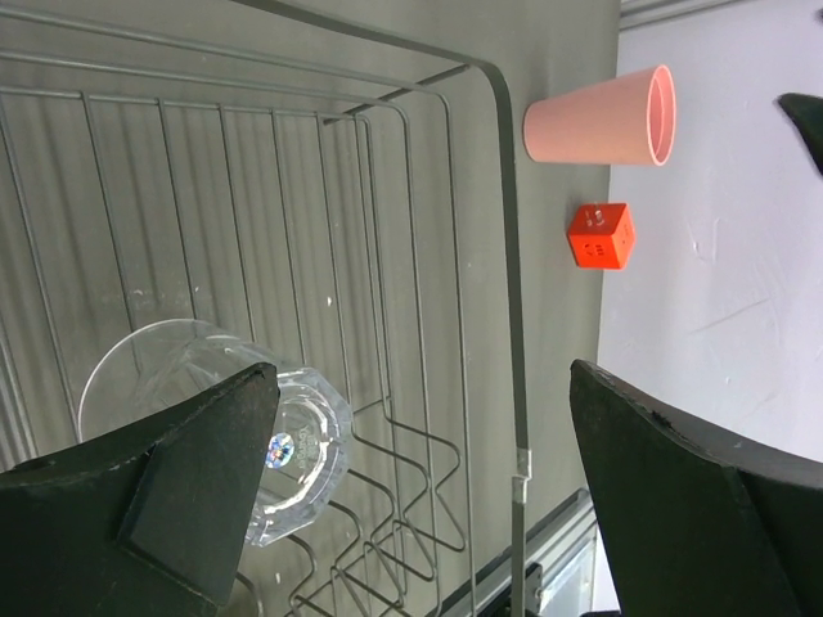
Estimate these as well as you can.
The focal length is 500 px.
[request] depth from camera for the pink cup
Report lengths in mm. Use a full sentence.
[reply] From where the picture was taken, the pink cup is about 445 millimetres away.
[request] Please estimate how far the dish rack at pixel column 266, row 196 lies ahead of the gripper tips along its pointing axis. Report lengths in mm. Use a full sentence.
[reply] The forward offset of the dish rack from the gripper's fingertips along the approach axis is 160 millimetres.
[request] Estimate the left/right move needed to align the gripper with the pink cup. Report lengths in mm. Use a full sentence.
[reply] Lining my fingers up with the pink cup takes a sideways move of 175 millimetres to the right.
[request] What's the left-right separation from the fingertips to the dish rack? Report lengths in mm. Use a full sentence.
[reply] Measured left/right from the fingertips, the dish rack sits 92 millimetres to the left.
